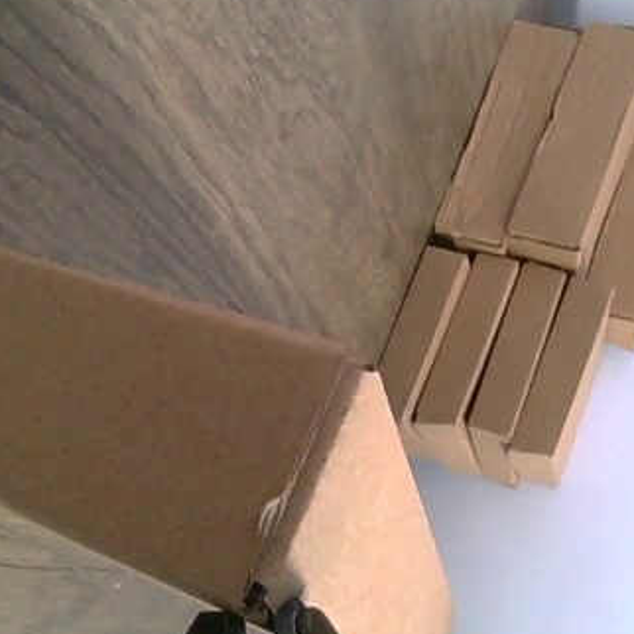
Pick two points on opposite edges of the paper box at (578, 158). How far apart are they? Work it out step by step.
Physical size ≈ 18.6 cm
Opposite edges: (542, 261), (626, 28)
Apparent size = √((626 - 542)² + (261 - 28)²) = 248 px
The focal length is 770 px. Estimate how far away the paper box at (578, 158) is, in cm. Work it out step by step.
Depth = focal length × physical size / apparent size = 770 × 18.6 / 248 = 57.8 cm
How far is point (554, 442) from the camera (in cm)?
53.6
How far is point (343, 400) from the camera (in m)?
0.090
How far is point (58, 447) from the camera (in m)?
0.095
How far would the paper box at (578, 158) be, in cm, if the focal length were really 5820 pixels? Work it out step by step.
Depth = focal length × physical size / apparent size = 5820 × 18.6 / 248 = 436.5 cm
